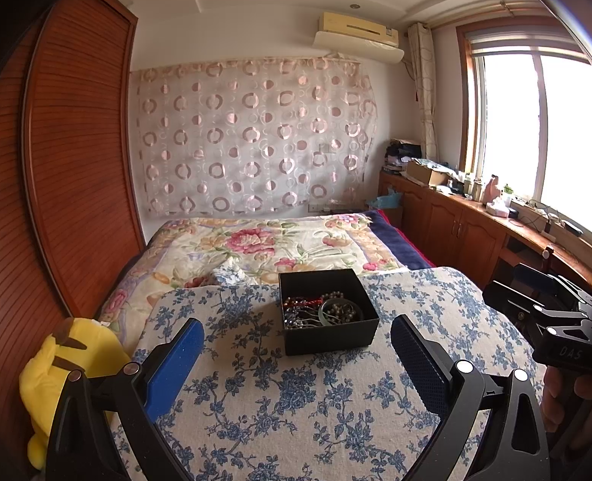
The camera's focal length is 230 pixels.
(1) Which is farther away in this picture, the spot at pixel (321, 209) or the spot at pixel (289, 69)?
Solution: As for the spot at pixel (321, 209) and the spot at pixel (289, 69), the farther away is the spot at pixel (321, 209).
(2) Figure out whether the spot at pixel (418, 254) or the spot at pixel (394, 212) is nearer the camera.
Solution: Of the spot at pixel (418, 254) and the spot at pixel (394, 212), the one nearer the lens is the spot at pixel (418, 254).
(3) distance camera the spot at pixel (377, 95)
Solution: The distance from the camera to the spot at pixel (377, 95) is 1.93 meters.
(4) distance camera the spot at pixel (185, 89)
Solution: The camera depth at the spot at pixel (185, 89) is 1.60 meters.
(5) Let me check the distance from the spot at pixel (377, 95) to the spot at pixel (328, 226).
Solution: The 3D distance between the spot at pixel (377, 95) and the spot at pixel (328, 226) comes to 1.61 meters.
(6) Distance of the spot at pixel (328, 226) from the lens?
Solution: From the viewpoint of this photo, the spot at pixel (328, 226) is 1.44 meters away.
